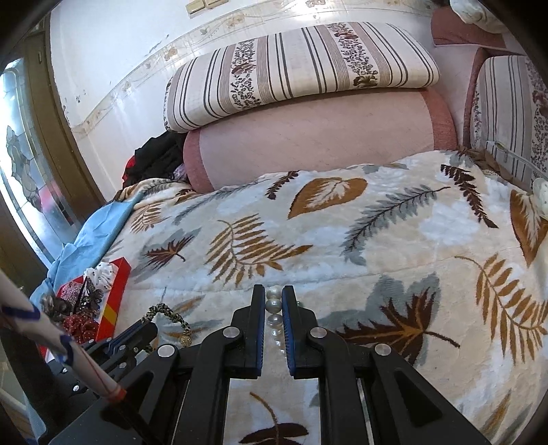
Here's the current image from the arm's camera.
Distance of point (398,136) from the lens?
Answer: 391mm
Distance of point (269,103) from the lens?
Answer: 442mm
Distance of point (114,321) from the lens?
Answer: 248mm
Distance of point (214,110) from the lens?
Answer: 433mm
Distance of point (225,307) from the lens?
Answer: 238mm
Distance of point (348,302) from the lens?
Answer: 200mm
